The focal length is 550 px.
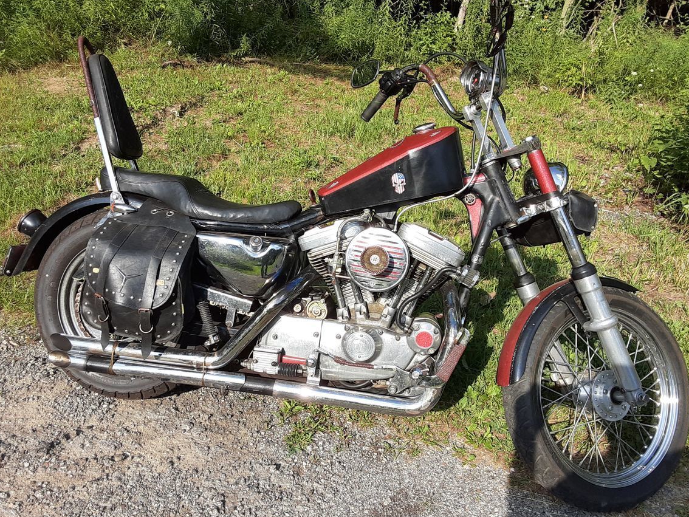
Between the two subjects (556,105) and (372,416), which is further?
(556,105)

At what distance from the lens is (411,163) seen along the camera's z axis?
8.01 ft

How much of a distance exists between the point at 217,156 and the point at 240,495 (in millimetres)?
3710

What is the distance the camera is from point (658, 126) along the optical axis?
568 centimetres

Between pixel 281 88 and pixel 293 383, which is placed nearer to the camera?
pixel 293 383

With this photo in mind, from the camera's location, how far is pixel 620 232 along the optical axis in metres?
4.70

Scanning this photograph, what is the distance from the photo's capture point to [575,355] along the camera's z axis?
9.74ft

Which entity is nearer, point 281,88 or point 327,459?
point 327,459

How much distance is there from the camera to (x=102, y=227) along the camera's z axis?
260 centimetres

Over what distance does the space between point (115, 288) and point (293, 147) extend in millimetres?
3466

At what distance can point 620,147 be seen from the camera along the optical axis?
19.3ft

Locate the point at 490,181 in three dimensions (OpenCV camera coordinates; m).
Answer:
(0.68, -0.36, 2.60)

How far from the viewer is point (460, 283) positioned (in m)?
2.69

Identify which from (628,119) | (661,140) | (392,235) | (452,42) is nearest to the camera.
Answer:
(392,235)

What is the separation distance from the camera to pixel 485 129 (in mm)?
2586

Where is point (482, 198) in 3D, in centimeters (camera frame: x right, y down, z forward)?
(64, -28, 261)

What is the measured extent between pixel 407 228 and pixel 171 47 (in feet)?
20.5

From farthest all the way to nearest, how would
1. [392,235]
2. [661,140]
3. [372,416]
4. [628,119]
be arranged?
[628,119]
[661,140]
[372,416]
[392,235]

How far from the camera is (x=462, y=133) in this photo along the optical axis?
19.5 feet

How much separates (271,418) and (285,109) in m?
4.44

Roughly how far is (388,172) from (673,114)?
159 inches

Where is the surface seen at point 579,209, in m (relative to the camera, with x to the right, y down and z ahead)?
(1.04, -0.22, 2.49)

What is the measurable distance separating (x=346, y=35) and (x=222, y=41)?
1.92 m
